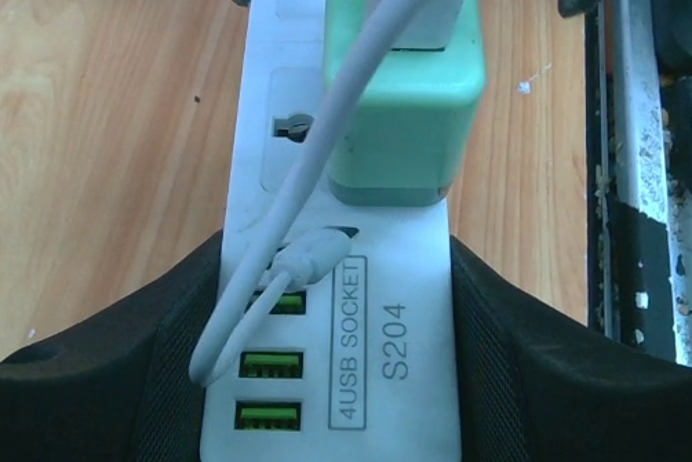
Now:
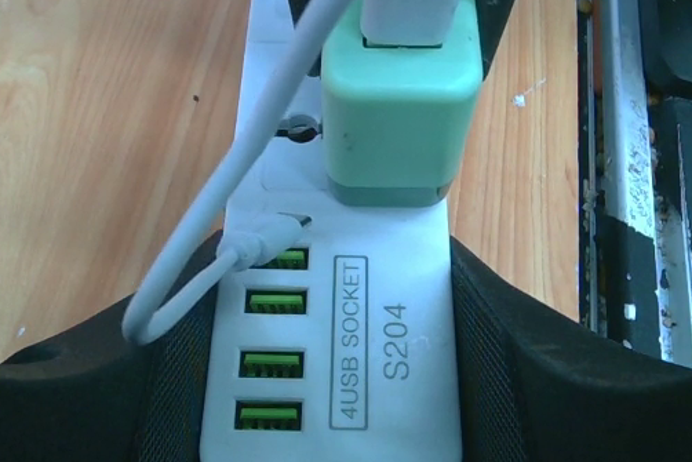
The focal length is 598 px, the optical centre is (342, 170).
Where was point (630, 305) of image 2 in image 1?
[642, 293]
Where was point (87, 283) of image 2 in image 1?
[94, 285]
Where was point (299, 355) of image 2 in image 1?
moved
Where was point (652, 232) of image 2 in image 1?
[665, 217]
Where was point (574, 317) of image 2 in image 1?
[580, 312]
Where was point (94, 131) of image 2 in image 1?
[98, 136]
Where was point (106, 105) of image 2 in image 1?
[110, 110]
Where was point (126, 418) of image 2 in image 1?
on the gripper
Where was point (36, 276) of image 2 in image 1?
[45, 279]
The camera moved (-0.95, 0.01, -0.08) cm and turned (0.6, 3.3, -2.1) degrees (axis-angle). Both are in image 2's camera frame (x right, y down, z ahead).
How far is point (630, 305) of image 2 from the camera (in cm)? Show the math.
Same point in image 1: (642, 293)
Lens distortion: small
Without the rotation = (642, 293) rotated by (-0.6, -3.3, 2.1) degrees = (596, 306)
Parallax in x = 596 − 630 = -34 px
Pixels from centre = 596 − 342 = 254 px
Depth = (focal length × move right − pixels from centre × move ahead) / parallax = (598 × (-0.95) − 254 × (-0.08)) / (-34) = (-568.1 − (-20.32)) / (-34) = -547.78 / (-34) = 16.1 cm
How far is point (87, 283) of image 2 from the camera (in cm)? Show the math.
Same point in image 1: (94, 285)
Lens distortion: small
Without the rotation = (94, 285) rotated by (-0.6, -3.3, 2.1) degrees = (48, 285)
Parallax in x = 48 − 87 = -39 px
Pixels from centre = 48 − 342 = -294 px
Depth = (focal length × move right − pixels from centre × move ahead) / parallax = (598 × (-0.95) − (-294) × (-0.08)) / (-39) = (-568.1 − 23.52) / (-39) = -591.62 / (-39) = 15.2 cm
